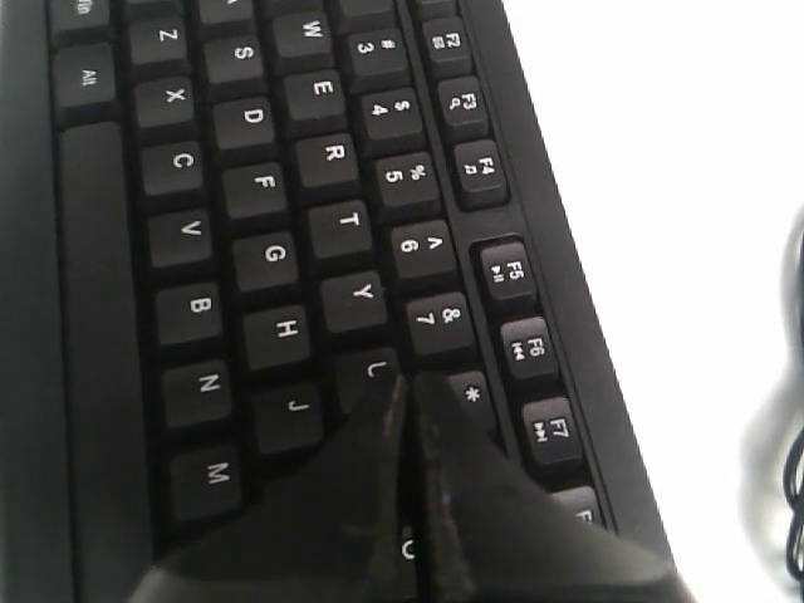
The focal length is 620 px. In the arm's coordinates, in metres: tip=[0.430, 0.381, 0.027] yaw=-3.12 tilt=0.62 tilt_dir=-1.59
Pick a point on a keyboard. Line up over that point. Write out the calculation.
Keyboard: at (292, 200)
Going straight down, the gripper lands at: (403, 447)
Gap right in the picture ≈ -0.030 m
Gap up in the picture ≈ 0.061 m
Picture right, in the arm's axes = (cos(yaw), sin(yaw)) = (cos(-3.12), sin(-3.12)) = (-1.000, -0.022)
Picture up, in the arm's axes = (-sin(yaw), cos(yaw)) = (0.022, -1.000)
Move = gap right × picture right + gap up × picture up = -0.030 × (-1.000, -0.022) + 0.061 × (0.022, -1.000) = (0.031, -0.060) m
New position = tip + move = (0.430, 0.381) + (0.031, -0.060) = (0.461, 0.321) m
Length of the move = √(0.031² + (-0.060)²) = 0.068 m
Already lined up (within 0.02 m)? 0.068 ≥ 0.02, so no
